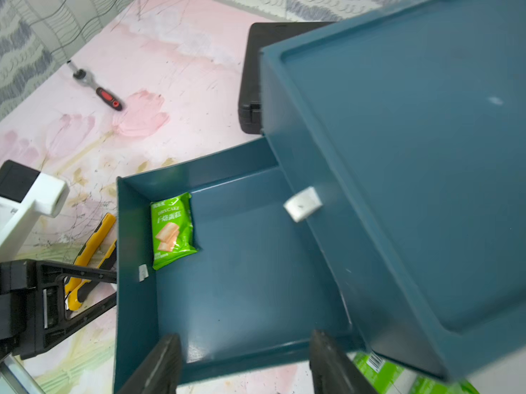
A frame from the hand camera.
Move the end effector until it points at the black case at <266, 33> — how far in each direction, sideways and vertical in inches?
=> 1.4 in right, 6.1 in up.
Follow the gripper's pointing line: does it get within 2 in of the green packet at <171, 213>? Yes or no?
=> No.
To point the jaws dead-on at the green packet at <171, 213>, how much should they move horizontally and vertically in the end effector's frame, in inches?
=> 3.3 in left, 1.6 in down.
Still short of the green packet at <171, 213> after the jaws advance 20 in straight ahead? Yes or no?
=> No.
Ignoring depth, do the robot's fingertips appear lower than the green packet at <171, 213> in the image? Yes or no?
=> Yes.
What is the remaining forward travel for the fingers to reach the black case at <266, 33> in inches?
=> ~16.5 in.
